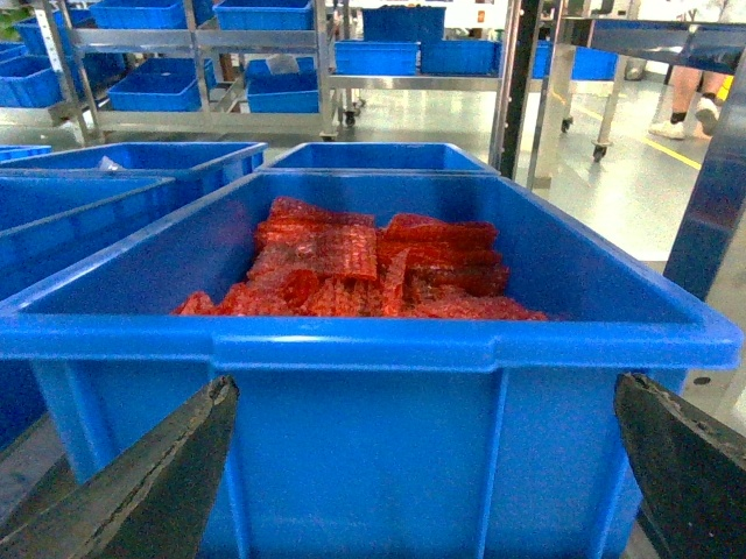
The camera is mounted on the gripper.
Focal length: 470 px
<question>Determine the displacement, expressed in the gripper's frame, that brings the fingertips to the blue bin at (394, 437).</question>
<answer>0.4 cm left, 10.8 cm down, 8.7 cm forward</answer>
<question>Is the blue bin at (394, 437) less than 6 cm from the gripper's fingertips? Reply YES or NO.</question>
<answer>NO</answer>
